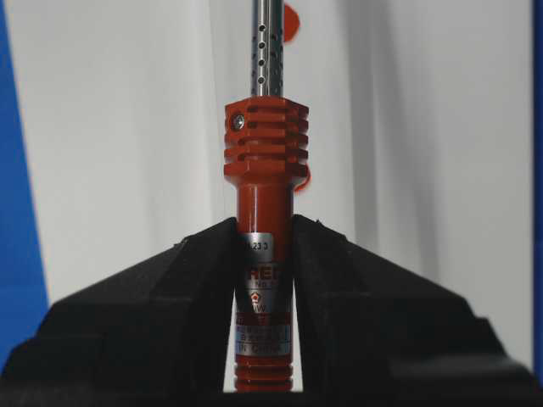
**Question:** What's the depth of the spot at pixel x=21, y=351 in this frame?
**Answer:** 0.072 m

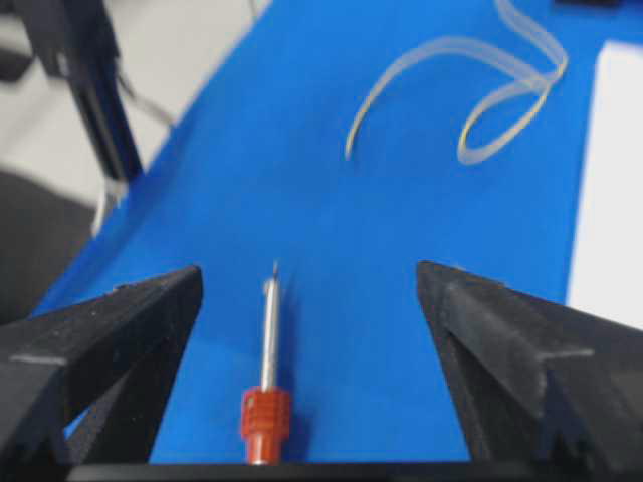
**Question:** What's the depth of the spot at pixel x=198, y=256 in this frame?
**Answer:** 0.419 m

